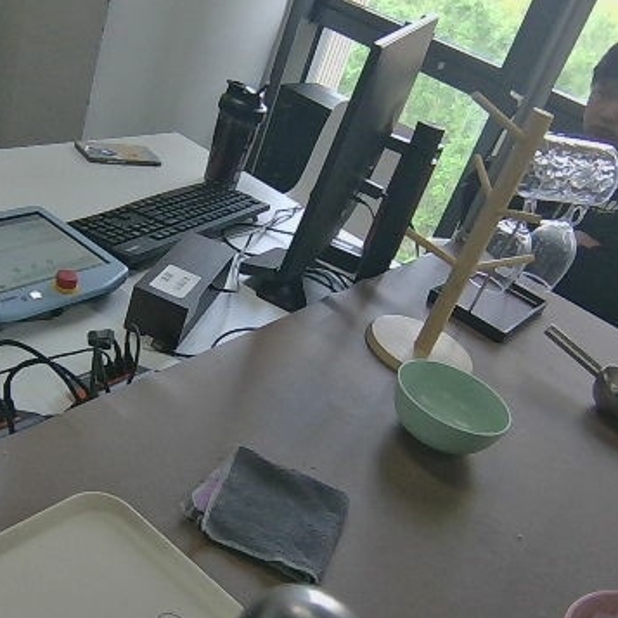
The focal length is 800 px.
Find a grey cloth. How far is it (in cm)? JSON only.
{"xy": [260, 508], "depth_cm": 71.4}
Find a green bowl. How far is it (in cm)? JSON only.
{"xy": [456, 395], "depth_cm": 94.1}
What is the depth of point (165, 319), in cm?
106.8
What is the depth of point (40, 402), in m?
0.891
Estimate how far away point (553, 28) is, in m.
2.583
